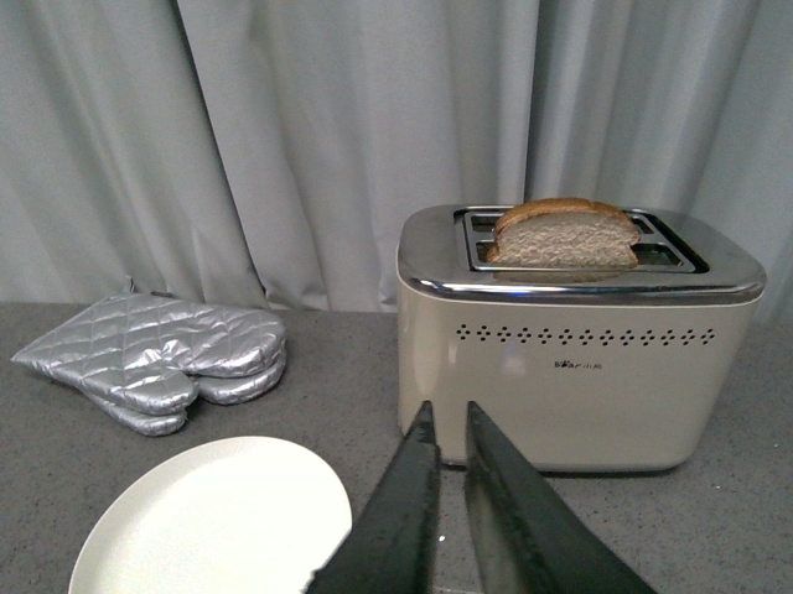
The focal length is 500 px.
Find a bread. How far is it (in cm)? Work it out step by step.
Position in the image: (566, 236)
Edge pixels: (495, 232), (640, 235)
Size in the image = √((640 − 495)² + (235 − 232)²) = 145 px
Actual size ≈ 9.5 cm
Depth = focal length × actual size / size in the image = 500 × 9.5 / 145 = 32.8 cm
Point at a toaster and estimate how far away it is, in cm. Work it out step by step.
Position in the image: (576, 359)
Edge pixels: (398, 336), (739, 343)
Size in the image = √((739 − 398)² + (343 − 336)²) = 341 px
Actual size ≈ 23.9 cm
Depth = focal length × actual size / size in the image = 500 × 23.9 / 341 = 35.0 cm
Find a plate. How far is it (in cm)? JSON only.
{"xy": [217, 521], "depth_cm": 37.8}
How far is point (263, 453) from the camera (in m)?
0.420
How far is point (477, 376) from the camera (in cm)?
35.5
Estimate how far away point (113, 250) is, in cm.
60.8
